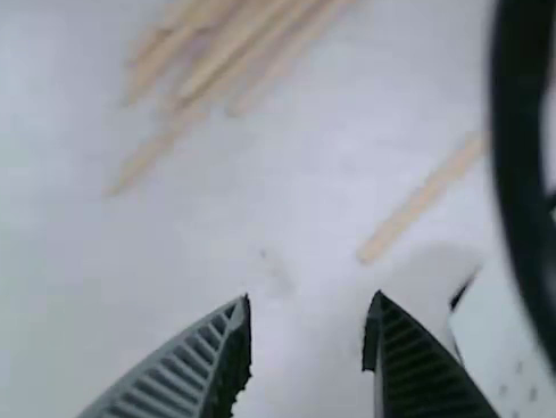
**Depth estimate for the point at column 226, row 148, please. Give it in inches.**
9.1 in

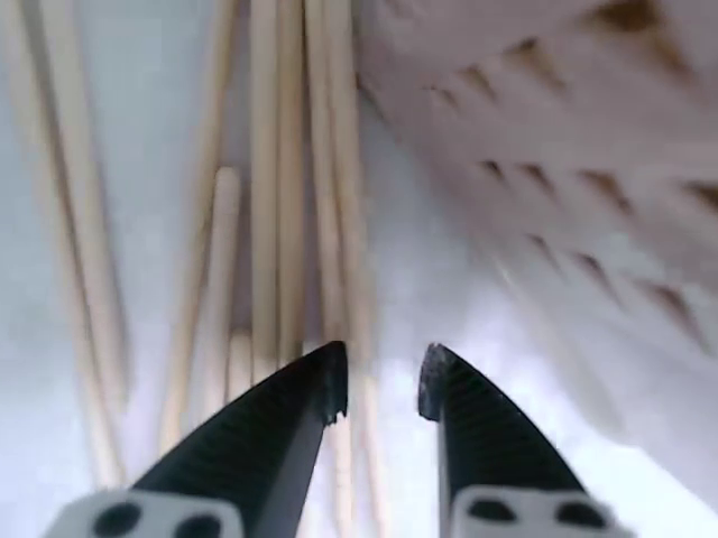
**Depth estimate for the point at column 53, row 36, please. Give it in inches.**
5.1 in

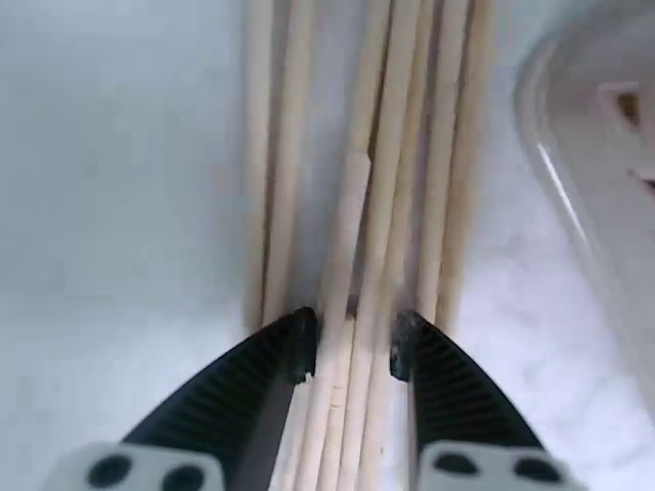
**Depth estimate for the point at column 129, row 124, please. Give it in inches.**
5.1 in

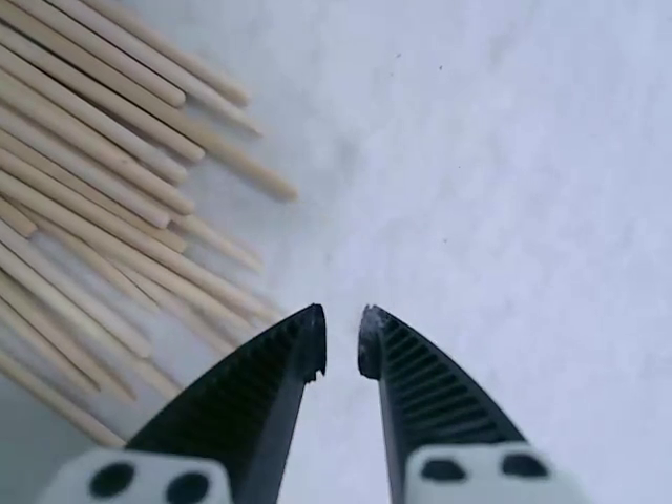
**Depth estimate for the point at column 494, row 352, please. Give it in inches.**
6.5 in

